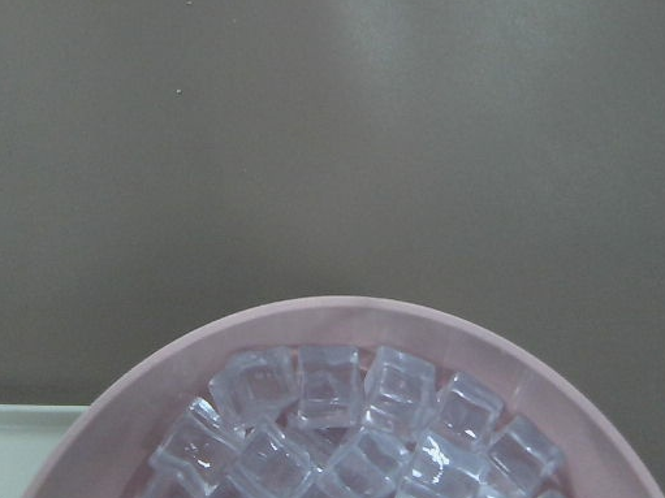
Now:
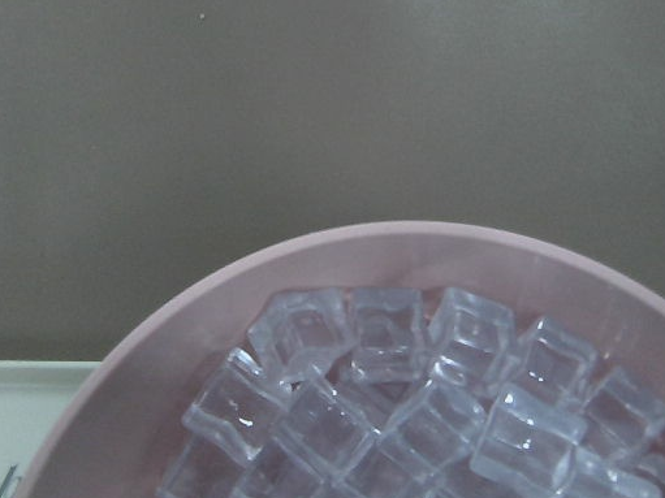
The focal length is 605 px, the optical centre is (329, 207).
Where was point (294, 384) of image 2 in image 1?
[248, 429]
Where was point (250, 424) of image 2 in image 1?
[207, 465]
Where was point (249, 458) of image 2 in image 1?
[206, 494]
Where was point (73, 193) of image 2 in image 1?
[57, 249]
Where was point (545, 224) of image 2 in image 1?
[478, 283]
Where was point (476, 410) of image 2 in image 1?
[402, 452]
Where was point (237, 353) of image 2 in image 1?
[199, 402]
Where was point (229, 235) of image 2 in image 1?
[198, 291]
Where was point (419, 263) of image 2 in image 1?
[353, 327]
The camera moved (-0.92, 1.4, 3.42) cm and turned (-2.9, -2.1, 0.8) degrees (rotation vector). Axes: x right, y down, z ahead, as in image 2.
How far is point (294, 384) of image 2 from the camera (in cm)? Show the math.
Match in image 1: (248, 429)
Lens distortion: small
Without the rotation = (248, 429) rotated by (2.9, 2.1, -0.8) degrees = (274, 395)
Parallax in x = 274 - 294 = -20 px
Pixels from centre = 274 - 329 = -55 px
Depth = (focal length * move right - pixels from centre * move ahead) / parallax = (605 * (-0.92) - (-55) * 3.42) / (-20) = (-556.6 - (-188.1)) / (-20) = -368.5 / (-20) = 18.4 cm
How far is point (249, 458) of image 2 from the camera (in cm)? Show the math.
Match in image 1: (206, 494)
Lens distortion: small
Without the rotation = (206, 494) rotated by (2.9, 2.1, -0.8) degrees = (235, 457)
Parallax in x = 235 - 249 = -14 px
Pixels from centre = 235 - 329 = -94 px
Depth = (focal length * move right - pixels from centre * move ahead) / parallax = (605 * (-0.92) - (-94) * 3.42) / (-14) = (-556.6 - (-321.48)) / (-14) = -235.12 / (-14) = 16.8 cm
